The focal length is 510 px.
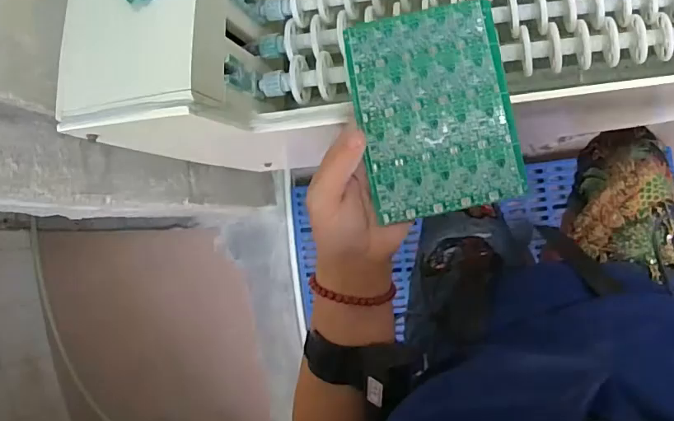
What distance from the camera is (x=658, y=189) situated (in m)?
0.579

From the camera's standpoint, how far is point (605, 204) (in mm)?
597

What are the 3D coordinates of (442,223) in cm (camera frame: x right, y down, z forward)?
(15.3, 1.9, 73.4)

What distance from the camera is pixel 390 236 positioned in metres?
0.370

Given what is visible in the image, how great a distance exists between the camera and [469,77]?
32.3 cm

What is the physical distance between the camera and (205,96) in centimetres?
35.7

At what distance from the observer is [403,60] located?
0.336 meters

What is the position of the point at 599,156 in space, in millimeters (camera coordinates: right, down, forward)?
(403, -78, 709)

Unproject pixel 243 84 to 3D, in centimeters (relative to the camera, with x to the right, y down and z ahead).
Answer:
(-8.2, -9.8, 41.3)

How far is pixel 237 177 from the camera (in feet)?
4.052

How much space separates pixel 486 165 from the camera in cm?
32.4

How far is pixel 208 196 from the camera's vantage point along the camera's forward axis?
3.687 feet
